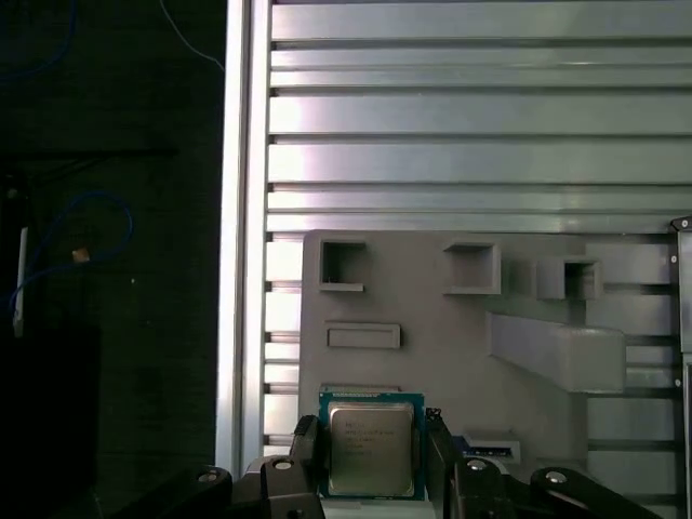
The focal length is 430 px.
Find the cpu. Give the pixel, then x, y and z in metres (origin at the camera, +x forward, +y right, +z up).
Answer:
(372,458), at (0.143, 0.009, -0.065)

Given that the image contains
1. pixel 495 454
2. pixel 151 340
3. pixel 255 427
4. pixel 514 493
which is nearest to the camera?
pixel 514 493

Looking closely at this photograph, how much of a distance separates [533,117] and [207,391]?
1.10 meters

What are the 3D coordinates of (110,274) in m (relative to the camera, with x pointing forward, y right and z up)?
(1.219, -0.676, -0.027)

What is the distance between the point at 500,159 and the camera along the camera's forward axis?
13.42 inches

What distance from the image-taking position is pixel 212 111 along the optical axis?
123.4cm

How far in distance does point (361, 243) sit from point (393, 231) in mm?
41

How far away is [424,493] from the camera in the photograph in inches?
5.58

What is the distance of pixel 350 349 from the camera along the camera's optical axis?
32.9 centimetres

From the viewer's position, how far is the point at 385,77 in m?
0.35

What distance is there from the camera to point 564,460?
1.048ft

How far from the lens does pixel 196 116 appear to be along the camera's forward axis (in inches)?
48.64

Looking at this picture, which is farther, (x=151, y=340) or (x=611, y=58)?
(x=151, y=340)

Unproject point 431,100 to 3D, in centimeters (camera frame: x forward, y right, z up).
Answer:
(34.6, 6.9, 13.4)

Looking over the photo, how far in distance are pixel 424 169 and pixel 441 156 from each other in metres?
0.02

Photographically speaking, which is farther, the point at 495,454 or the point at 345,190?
the point at 345,190

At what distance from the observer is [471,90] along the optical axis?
0.34 m

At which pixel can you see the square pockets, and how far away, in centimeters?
(343, 266), 33.4 centimeters

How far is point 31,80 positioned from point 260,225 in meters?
1.37
